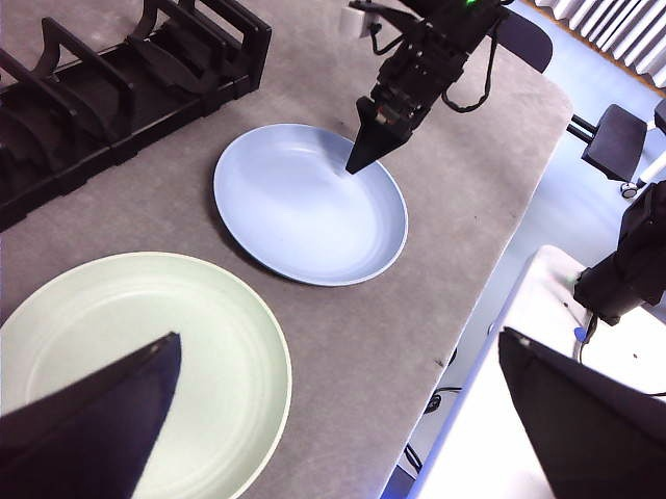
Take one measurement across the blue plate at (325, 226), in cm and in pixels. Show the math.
Real size ≈ 20.0 cm
Edge pixels: (230, 145), (389, 264)
Size in pixels = √((389 - 230)² + (264 - 145)²) = 199 px
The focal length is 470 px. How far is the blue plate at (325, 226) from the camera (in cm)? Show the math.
Depth = focal length · real size / size in pixels = 470 · 20.0 / 199 = 47.2 cm
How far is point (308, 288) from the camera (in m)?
0.439
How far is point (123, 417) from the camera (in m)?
0.097
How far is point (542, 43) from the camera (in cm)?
163.9
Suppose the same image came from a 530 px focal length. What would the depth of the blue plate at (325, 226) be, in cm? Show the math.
Depth = focal length · real size / size in pixels = 530 · 20.0 / 199 = 53.3 cm
